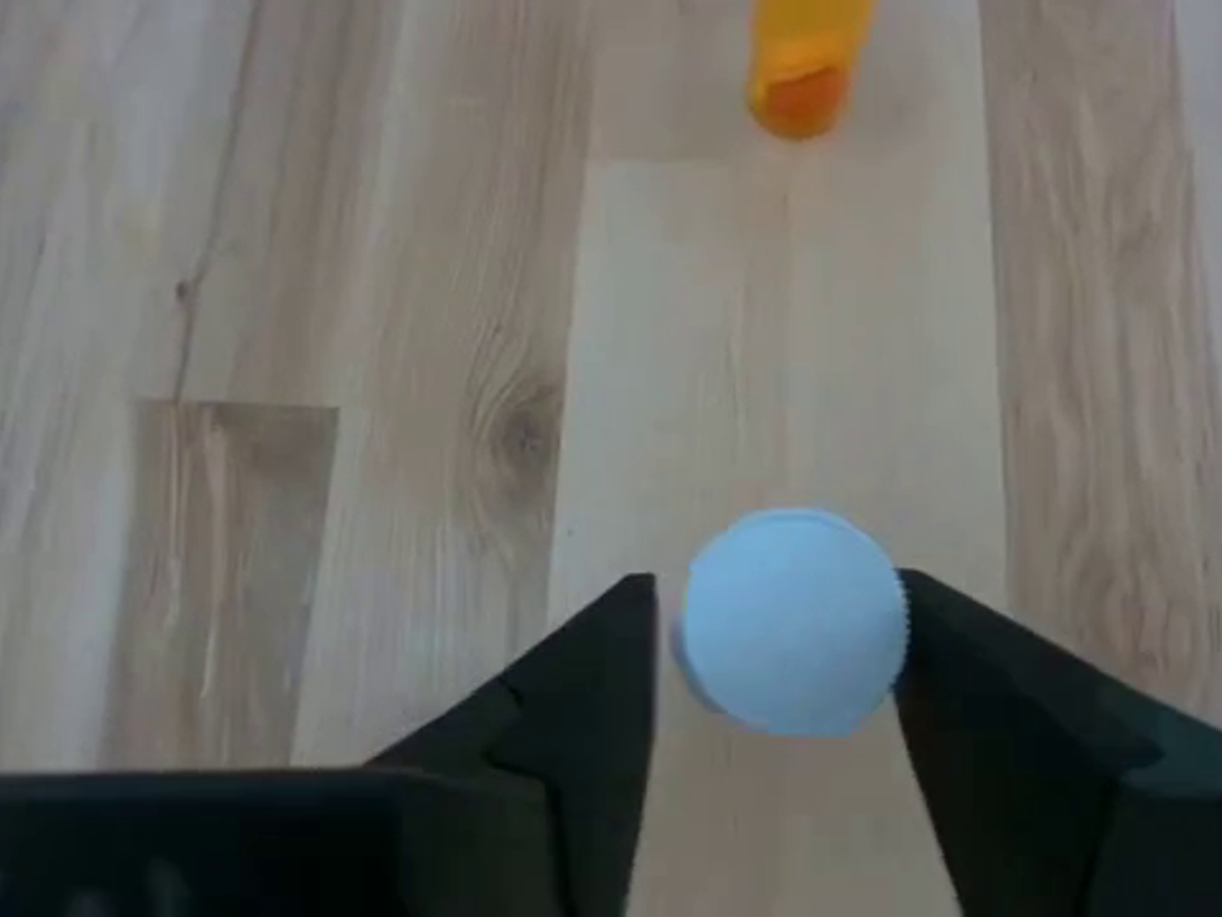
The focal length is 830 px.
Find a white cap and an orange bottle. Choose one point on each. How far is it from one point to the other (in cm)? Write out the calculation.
White cap: pixel (793, 625), depth ≈ 9.4 cm
Orange bottle: pixel (821, 49), depth ≈ 15.8 cm
Difference across the image ≈ 9.9 cm
Depth difference = 15.8 − 9.4 = 6.4 cm
Straight-line distance = √(difference across the image² + depth difference²) = √(9.9² + 6.4²) = 11.8 cm
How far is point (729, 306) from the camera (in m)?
0.170
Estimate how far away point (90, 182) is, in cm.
17.2
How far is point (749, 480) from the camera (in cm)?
16.1
